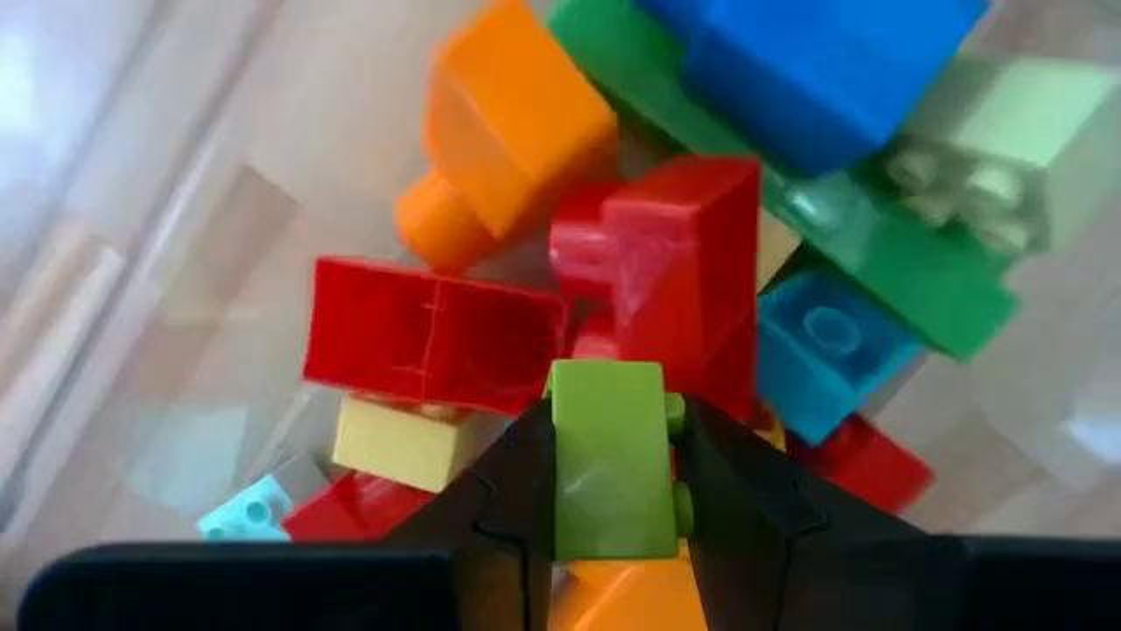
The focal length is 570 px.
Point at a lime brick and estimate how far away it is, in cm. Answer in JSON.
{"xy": [612, 458], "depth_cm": 9.0}
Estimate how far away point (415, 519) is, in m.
0.063
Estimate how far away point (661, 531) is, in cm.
8.6
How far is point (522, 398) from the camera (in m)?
0.134
